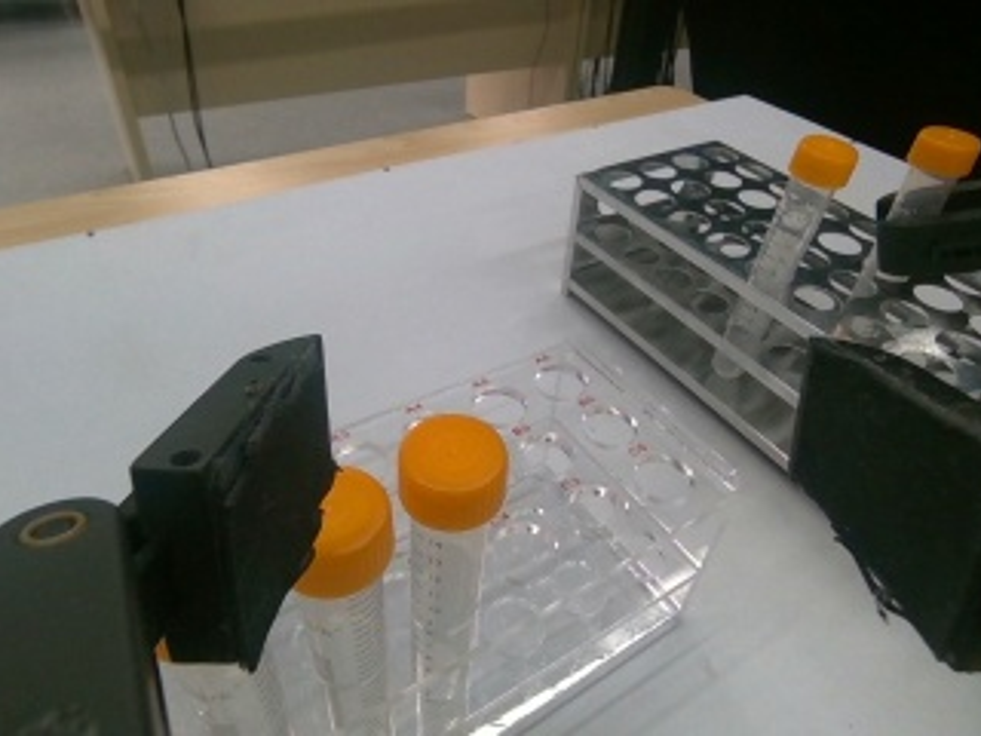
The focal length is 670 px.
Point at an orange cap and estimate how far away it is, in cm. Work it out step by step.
Location: (452, 452)
Edges: (453, 415), (453, 529)
Apparent size = 529 - 415 = 114 px
Physical size: about 2.2 cm
Depth = focal length * physical size / apparent size = 670 * 2.2 / 114 = 12.9 cm
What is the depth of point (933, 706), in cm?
21.4
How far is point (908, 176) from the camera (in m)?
0.248
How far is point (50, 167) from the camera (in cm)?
200.8
